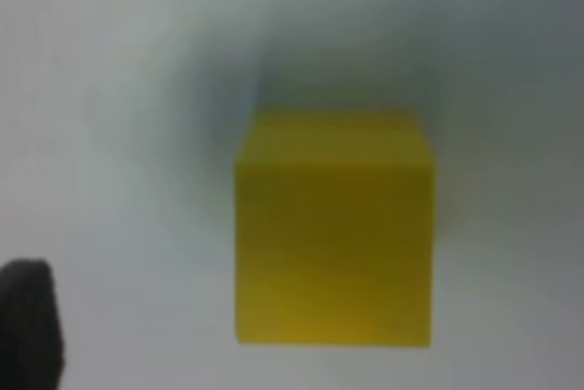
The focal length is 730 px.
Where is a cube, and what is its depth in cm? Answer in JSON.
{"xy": [335, 201], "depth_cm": 14.6}
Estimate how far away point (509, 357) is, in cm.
19.5
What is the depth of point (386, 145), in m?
0.160
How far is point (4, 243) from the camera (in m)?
0.202
